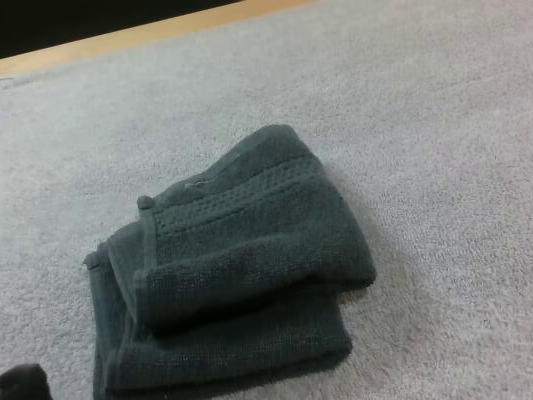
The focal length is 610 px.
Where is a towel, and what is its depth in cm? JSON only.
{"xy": [214, 289], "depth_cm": 33.9}
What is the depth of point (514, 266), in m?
0.391
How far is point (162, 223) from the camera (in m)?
0.406
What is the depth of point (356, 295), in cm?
39.3
